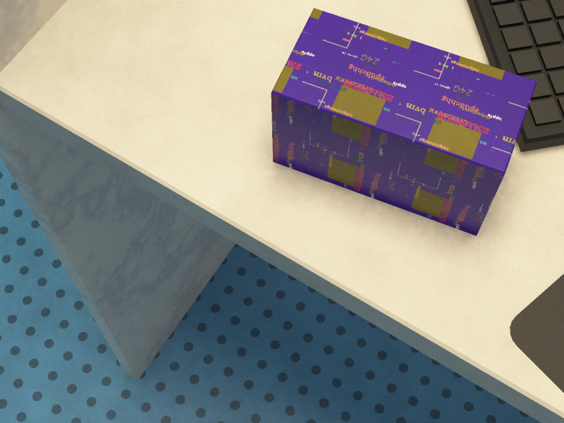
For this image, determine the depth of the spot at (116, 209). Roughly is fine. Use a full sentence.
=> From the viewpoint of this photo, the spot at (116, 209) is 86 cm away.
Estimate depth: the box at (397, 120). Roughly is fine. Use a full sentence.
=> By my estimate, the box at (397, 120) is 48 cm from the camera.
Work out how far the spot at (159, 359) is from the camera's viewpoint. Roughly is fine. Use a full sentence.
=> By my estimate, the spot at (159, 359) is 121 cm from the camera.
How far apart are the box at (397, 120) and the spot at (159, 359) in real space, point to point? Roughly is fine. Use a full sentence.
=> The distance from the box at (397, 120) to the spot at (159, 359) is 80 cm.
Tell me the distance between the spot at (555, 134) and the spot at (116, 209). Roughly is fine. Use a full sentence.
=> The Euclidean distance from the spot at (555, 134) to the spot at (116, 209) measures 45 cm.
Please compare the spot at (485, 127) and the spot at (555, 134) and say which is nearer to the camera. Use a full sentence.
=> The nearer to the camera, of the spot at (485, 127) and the spot at (555, 134), is the spot at (485, 127).
Along the viewing direction, how far away is the spot at (419, 68)? Roughly is fine. Use a full sentence.
=> From the viewpoint of this photo, the spot at (419, 68) is 49 cm away.
